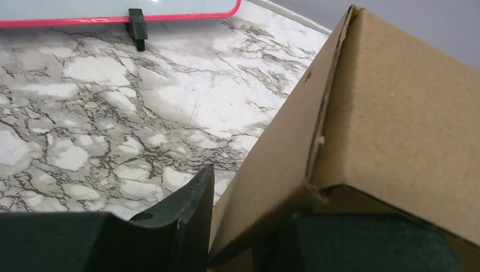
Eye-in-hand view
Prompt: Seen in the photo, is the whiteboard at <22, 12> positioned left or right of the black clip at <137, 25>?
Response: Left

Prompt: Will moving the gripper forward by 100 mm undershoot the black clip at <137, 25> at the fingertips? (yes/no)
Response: Yes

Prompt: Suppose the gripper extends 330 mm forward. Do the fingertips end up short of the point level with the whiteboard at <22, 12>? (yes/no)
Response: No

